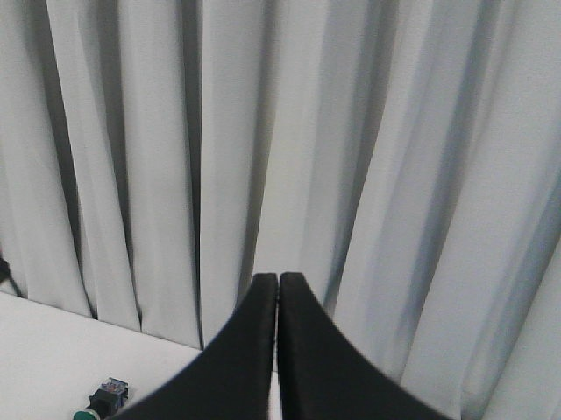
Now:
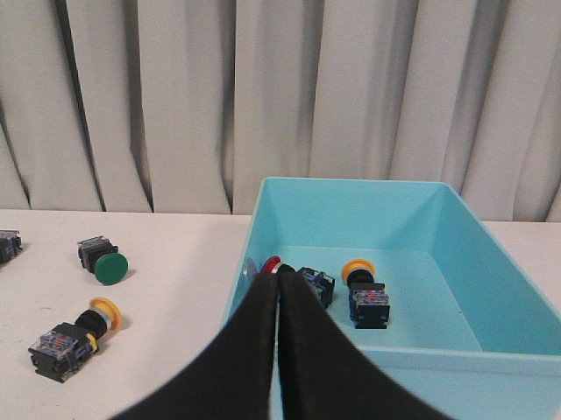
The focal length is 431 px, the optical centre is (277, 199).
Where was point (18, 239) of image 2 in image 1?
[126, 390]
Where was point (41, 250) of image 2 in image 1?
hidden
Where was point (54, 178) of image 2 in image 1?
[165, 315]
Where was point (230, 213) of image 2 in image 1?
hidden
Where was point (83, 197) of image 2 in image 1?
[186, 334]
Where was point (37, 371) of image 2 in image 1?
out of view
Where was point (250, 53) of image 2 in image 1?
[361, 266]
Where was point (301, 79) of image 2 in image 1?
[410, 288]
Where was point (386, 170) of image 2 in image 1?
[488, 385]
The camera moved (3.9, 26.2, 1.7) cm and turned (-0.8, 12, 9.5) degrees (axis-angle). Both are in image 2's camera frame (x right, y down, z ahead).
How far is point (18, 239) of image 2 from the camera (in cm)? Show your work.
Match in image 1: (126, 390)
Lens distortion: small
Corrected for the turn = (126, 390) rotated by (0.8, -12, -9.5) degrees = (55, 433)
Shift in y = 433 - 239 = 194 px
Pixels from centre = 433 - 199 = 234 px
Depth = (focal length × move down - pixels from centre × move ahead) / shift = (431 × 26.2 - 234 × 1.7) / 194 = (11292.2 - 397.8) / 194 = 10894.4 / 194 = 56.2 cm
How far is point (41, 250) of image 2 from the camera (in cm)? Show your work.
Match in image 1: hidden, so can't triangulate
Depth by eye ≈ 58.5 cm
